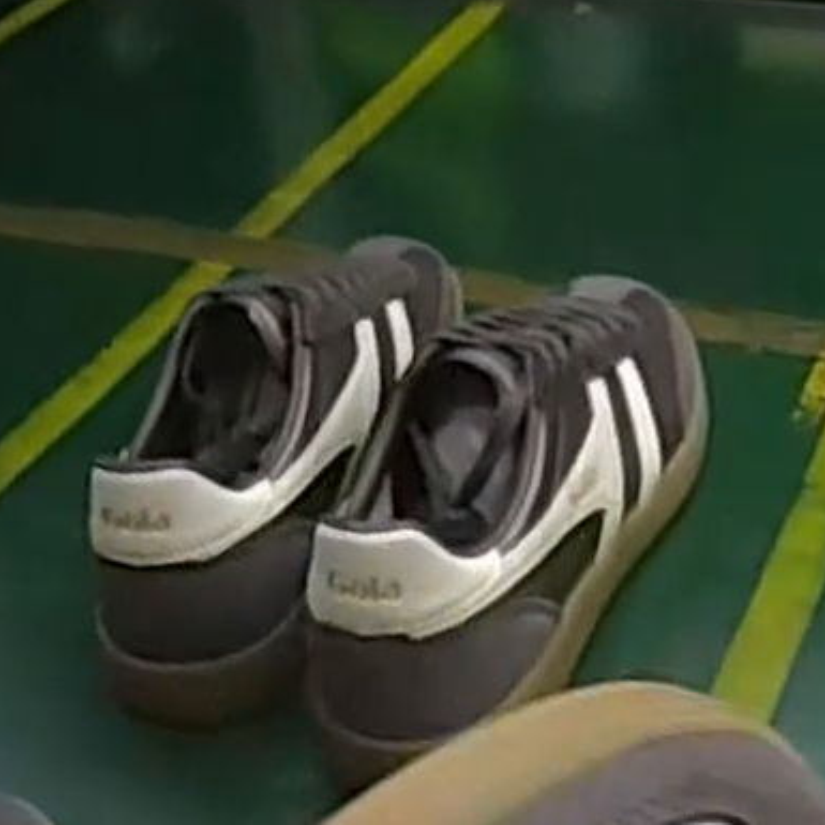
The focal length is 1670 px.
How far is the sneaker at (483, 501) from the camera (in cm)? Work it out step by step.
Edge pixels: (659, 291), (342, 783)
True size across the line of sight ≈ 22.3 cm
Size in the image = sqrt((659 - 342)^2 + (783 - 291)^2) = 585 px
Depth = focal length * true size / size in the image = 1670 * 22.3 / 585 = 63.7 cm
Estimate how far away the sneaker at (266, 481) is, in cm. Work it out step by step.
Edge pixels: (372, 236), (148, 717)
True size across the line of sight ≈ 21.4 cm
Size in the image = sqrt((372 - 148)^2 + (717 - 236)^2) = 531 px
Depth = focal length * true size / size in the image = 1670 * 21.4 / 531 = 67.3 cm
